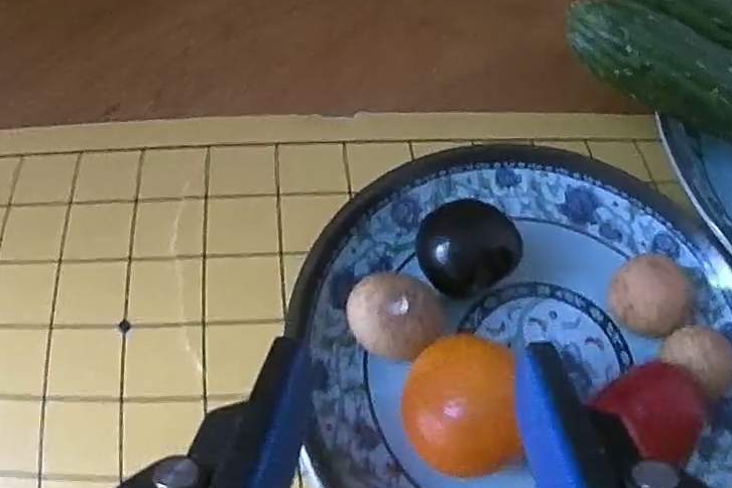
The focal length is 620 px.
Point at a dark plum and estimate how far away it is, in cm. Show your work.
Location: (468, 248)
Edge pixels: (437, 206), (495, 285)
Size in the image = sqrt((495 - 437)**2 + (285 - 206)**2) = 98 px
Physical size ~ 2.7 cm
Depth = focal length * physical size / size in the image = 620 * 2.7 / 98 = 17.1 cm
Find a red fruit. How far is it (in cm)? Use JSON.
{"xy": [652, 409], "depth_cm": 13.7}
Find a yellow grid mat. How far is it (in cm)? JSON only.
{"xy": [83, 276], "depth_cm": 16.9}
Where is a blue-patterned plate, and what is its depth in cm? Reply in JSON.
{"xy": [637, 206], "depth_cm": 20.4}
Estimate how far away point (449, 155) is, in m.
0.20
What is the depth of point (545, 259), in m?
0.19
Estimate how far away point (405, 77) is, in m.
0.25
